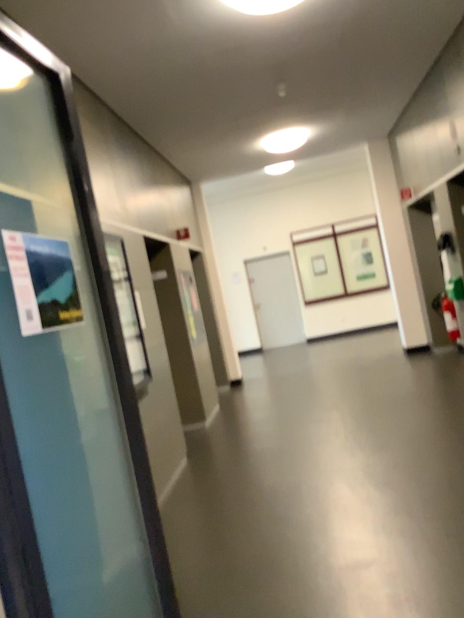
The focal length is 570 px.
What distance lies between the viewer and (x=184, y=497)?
4.13 metres

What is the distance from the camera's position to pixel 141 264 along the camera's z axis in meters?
4.76

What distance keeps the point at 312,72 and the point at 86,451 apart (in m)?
3.97

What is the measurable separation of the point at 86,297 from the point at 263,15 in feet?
8.15

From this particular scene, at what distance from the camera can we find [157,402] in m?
4.51

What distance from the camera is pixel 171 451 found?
4610 mm

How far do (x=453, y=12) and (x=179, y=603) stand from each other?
4.23m

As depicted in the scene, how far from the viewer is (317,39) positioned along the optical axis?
164 inches

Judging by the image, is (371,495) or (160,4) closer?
(160,4)

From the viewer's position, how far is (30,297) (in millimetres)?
1645

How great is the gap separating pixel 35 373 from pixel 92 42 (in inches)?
107

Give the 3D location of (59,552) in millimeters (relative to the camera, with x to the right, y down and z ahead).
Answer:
(-461, 651, 1539)

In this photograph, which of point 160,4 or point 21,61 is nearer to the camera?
point 21,61

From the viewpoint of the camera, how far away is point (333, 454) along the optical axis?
443cm

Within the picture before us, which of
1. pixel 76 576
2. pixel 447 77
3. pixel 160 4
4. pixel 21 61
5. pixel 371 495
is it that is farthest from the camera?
pixel 447 77

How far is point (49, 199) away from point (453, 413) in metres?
4.05

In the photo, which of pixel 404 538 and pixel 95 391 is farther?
pixel 404 538

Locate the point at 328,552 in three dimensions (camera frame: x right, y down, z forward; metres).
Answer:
(0.49, 1.24, 2.93)

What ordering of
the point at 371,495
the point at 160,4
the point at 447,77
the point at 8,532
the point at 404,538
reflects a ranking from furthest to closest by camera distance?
1. the point at 447,77
2. the point at 371,495
3. the point at 160,4
4. the point at 404,538
5. the point at 8,532

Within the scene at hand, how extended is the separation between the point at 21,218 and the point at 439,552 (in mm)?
2389

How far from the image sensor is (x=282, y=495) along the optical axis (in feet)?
12.5

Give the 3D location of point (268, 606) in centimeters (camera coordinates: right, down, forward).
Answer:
(16, 132, 255)

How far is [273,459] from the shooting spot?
15.1 ft
